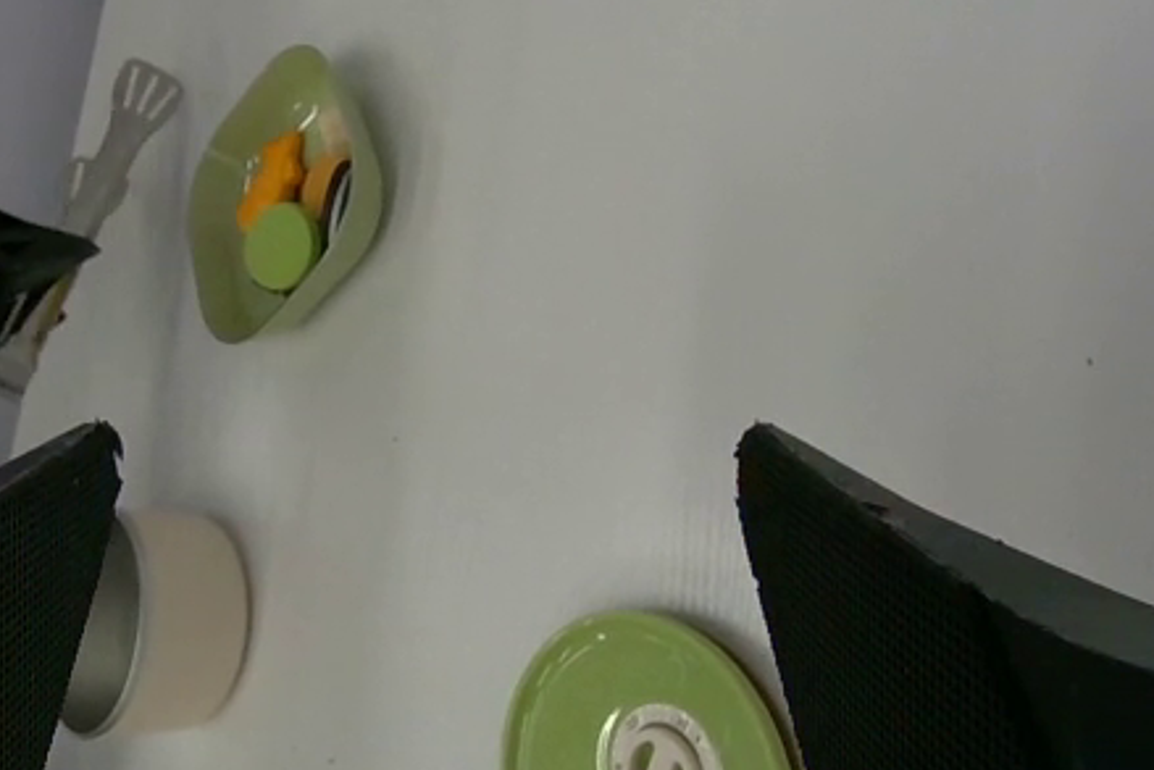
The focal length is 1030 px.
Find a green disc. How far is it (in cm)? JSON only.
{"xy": [647, 768], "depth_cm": 33.7}
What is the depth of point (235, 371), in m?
0.595
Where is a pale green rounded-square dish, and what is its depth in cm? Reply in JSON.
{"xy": [298, 93], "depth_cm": 56.7}
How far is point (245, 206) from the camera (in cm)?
58.6
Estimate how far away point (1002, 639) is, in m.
0.074
